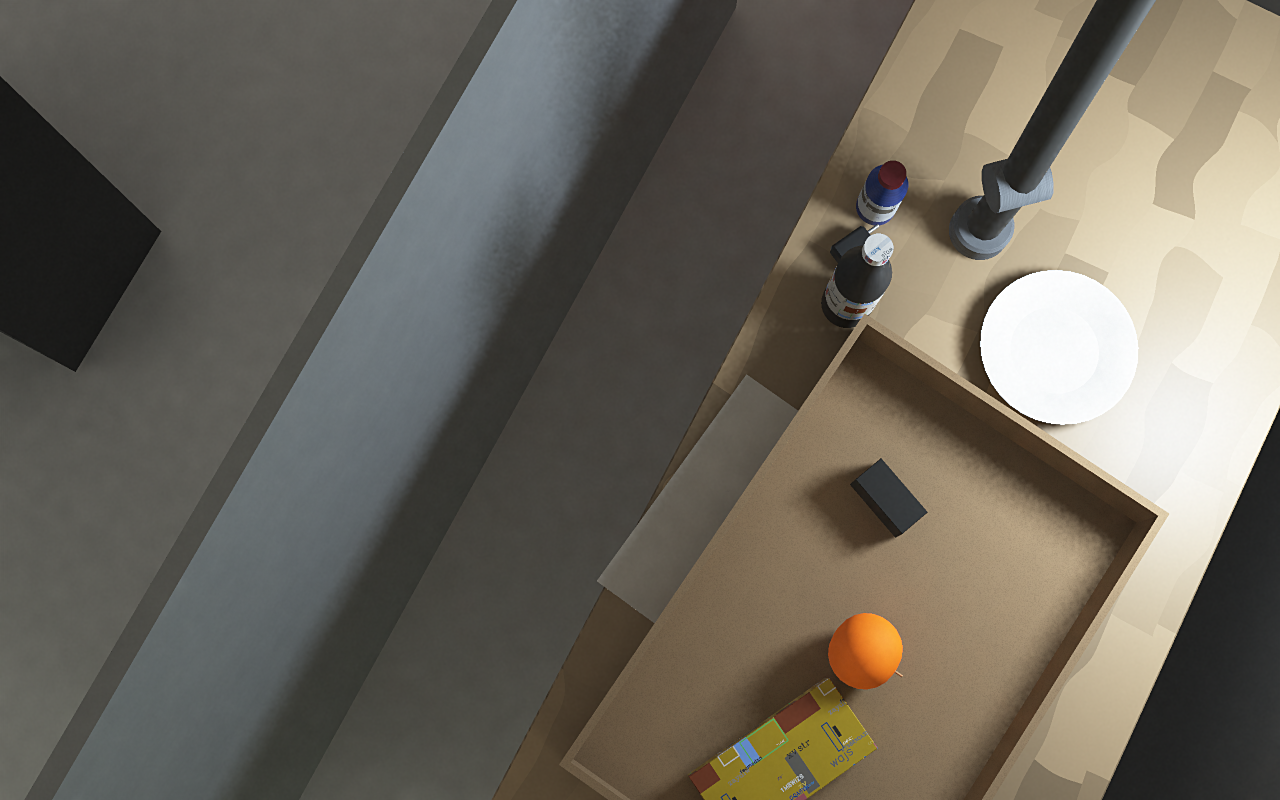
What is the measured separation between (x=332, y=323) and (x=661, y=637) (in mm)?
589

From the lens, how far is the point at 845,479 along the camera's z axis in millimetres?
1720

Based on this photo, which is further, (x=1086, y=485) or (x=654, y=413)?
(x=654, y=413)

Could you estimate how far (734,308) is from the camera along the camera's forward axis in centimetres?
249.1

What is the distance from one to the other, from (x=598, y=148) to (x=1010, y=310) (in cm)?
62.0

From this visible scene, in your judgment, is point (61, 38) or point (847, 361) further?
point (61, 38)

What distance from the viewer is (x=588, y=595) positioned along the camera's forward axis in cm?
240.1

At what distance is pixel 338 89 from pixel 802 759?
58.40 inches

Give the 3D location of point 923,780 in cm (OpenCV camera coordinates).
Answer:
(31.5, 42.3, 165.9)

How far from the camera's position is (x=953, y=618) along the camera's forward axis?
169.2 cm

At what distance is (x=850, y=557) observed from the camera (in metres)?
1.704

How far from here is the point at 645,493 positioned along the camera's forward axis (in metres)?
2.432

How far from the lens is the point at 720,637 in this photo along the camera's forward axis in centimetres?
168.6

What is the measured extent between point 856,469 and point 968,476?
12.9cm

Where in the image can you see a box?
(788,751)

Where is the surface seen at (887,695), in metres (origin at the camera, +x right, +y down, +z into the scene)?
(0.278, 0.331, 1.676)

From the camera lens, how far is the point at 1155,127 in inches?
71.10

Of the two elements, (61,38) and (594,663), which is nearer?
(594,663)
